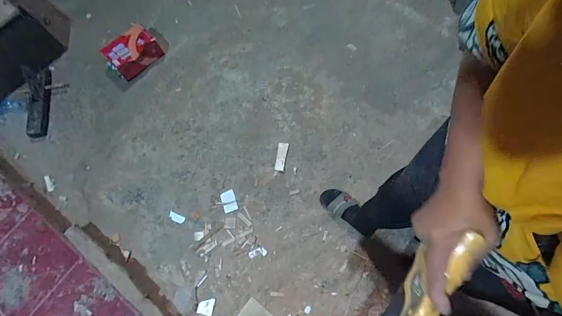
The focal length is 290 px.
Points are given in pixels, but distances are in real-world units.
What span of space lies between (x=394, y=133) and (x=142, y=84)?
1196mm

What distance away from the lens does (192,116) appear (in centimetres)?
137.8

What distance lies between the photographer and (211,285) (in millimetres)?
1122

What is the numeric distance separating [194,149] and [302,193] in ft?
1.669

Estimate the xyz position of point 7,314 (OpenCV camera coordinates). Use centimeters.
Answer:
(-93.1, 53.4, 100.0)

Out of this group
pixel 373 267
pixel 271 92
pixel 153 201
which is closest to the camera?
pixel 373 267

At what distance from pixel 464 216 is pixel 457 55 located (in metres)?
1.423

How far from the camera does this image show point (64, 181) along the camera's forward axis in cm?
124.2

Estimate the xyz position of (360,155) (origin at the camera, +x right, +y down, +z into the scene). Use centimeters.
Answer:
(34.5, -1.2, 127.5)

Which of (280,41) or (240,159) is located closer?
(240,159)

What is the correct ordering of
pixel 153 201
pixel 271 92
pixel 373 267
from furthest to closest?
pixel 271 92
pixel 153 201
pixel 373 267

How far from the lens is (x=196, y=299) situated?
3.610 feet

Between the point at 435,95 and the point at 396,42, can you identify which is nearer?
the point at 435,95

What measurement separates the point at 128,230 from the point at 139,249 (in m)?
0.095

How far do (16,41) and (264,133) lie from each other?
116.4cm

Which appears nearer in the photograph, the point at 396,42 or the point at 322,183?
the point at 322,183

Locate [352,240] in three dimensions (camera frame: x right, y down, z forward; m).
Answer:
(0.281, 0.325, 1.150)

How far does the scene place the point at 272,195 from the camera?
1223 millimetres

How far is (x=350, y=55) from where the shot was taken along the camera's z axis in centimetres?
142.7

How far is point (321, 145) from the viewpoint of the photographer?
1283 mm

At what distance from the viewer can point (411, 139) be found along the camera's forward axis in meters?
1.276

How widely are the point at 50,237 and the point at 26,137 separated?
51.5cm

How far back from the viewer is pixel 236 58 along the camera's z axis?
4.608 feet
